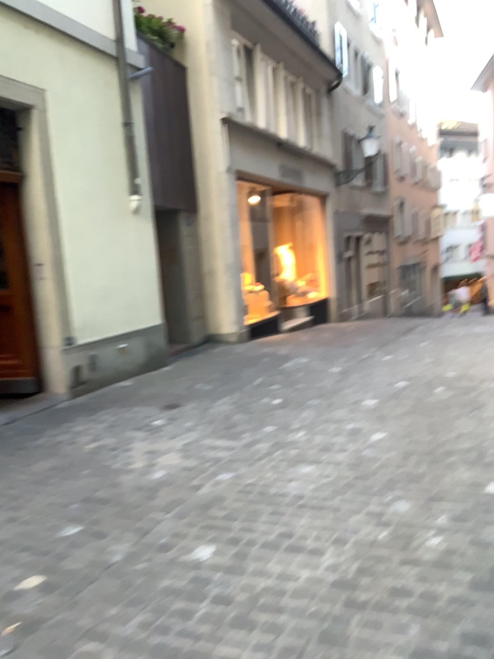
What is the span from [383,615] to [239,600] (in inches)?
21.6

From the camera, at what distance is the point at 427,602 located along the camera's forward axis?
80.5 inches

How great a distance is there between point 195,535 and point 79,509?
75 centimetres

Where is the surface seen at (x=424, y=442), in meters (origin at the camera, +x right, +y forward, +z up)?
(1.22, 3.77, -0.82)

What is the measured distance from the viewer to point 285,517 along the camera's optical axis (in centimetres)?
281

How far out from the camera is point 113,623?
2.09 metres

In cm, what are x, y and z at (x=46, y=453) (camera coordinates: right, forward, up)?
(-143, 394, -94)

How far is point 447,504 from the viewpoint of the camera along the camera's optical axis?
9.22 ft

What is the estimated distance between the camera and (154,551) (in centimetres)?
258

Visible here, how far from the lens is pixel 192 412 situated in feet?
16.3

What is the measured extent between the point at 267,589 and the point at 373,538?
0.60 meters

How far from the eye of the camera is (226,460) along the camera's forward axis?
12.1ft

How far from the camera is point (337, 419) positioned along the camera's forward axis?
4.52 meters

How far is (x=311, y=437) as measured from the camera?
4.09 metres

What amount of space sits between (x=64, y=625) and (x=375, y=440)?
245cm

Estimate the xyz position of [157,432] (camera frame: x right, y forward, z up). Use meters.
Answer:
(-0.71, 4.38, -0.87)
